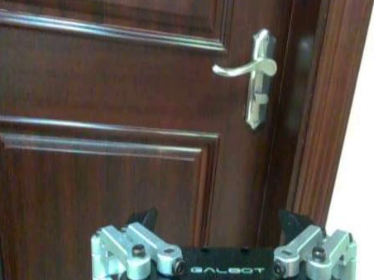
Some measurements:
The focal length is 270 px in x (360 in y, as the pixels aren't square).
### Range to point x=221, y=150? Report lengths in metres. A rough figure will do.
0.57 m.

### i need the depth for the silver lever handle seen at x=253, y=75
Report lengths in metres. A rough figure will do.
0.53 m.

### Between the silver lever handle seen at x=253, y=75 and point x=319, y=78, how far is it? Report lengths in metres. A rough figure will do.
0.13 m.

